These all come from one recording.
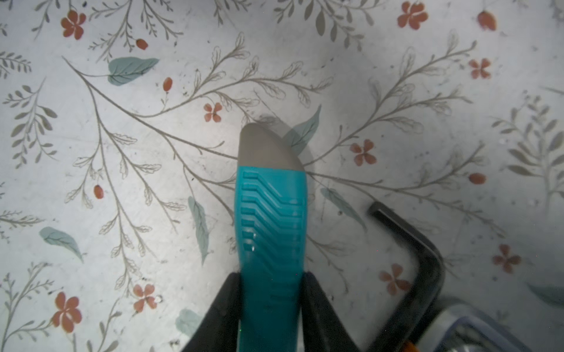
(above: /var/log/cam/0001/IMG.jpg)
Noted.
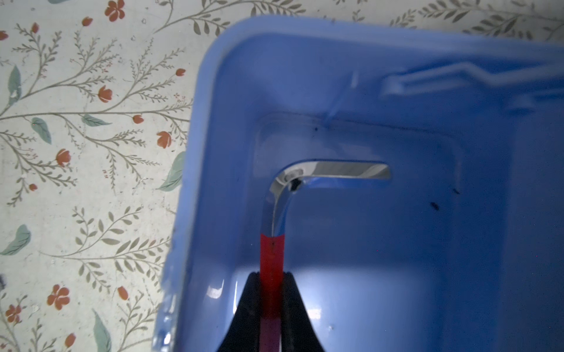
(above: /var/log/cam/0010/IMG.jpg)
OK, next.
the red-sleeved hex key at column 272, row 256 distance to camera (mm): 83
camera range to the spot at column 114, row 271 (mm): 139
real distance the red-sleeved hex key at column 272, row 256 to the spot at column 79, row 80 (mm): 184
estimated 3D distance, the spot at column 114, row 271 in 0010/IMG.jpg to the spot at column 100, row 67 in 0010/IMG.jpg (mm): 140
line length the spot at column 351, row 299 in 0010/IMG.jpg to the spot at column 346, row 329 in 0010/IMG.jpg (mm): 18
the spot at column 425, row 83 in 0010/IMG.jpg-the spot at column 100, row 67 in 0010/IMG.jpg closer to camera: spot at column 425, row 83 in 0010/IMG.jpg
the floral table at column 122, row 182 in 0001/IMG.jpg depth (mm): 115
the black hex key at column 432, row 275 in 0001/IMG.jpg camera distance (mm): 97
